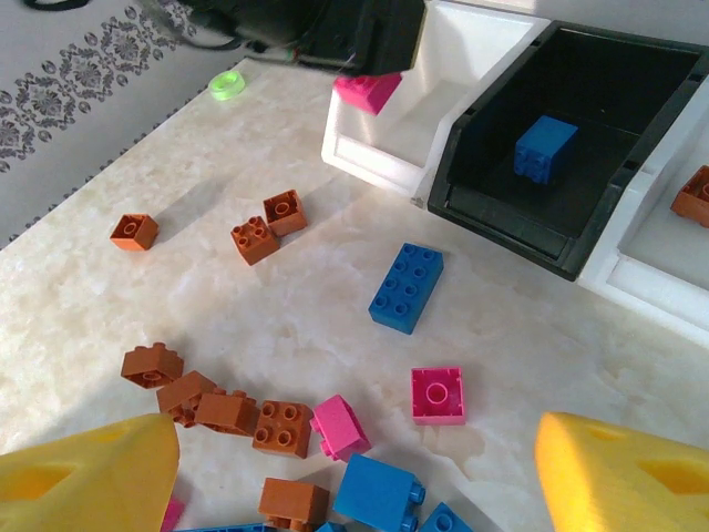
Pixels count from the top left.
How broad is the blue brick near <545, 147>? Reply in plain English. The blue brick near <545, 147> has a width of 3 centimeters.
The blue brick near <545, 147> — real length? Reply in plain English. Based on the photo, the length of the blue brick near <545, 147> is estimated at 5 centimeters.
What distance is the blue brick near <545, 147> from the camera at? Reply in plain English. The range from the camera to the blue brick near <545, 147> is 34 centimeters.
